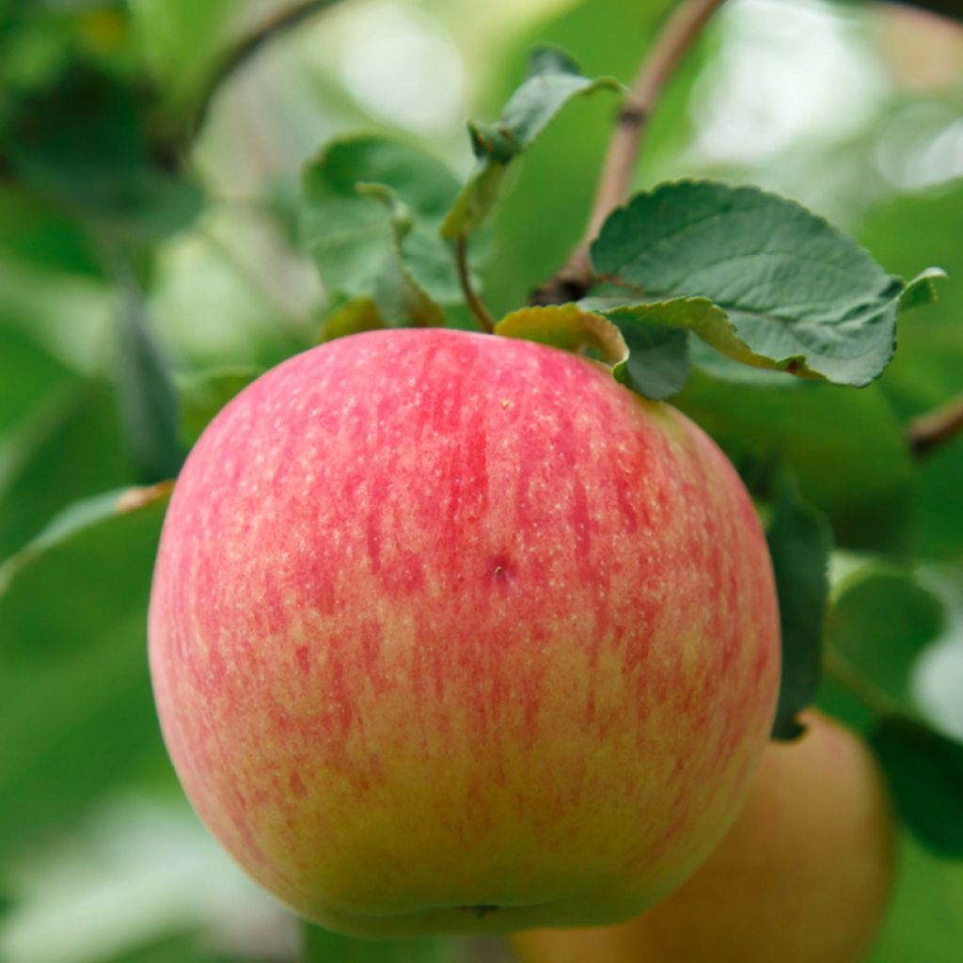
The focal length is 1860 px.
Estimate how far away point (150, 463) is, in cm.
32.0
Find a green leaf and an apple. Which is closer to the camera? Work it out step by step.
Green leaf: pixel (759, 279), depth ≈ 24.0 cm
Apple: pixel (463, 637), depth ≈ 21.4 cm
Depths: 21.4 < 24.0
Closer: apple
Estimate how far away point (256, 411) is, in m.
0.236
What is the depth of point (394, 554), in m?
0.216
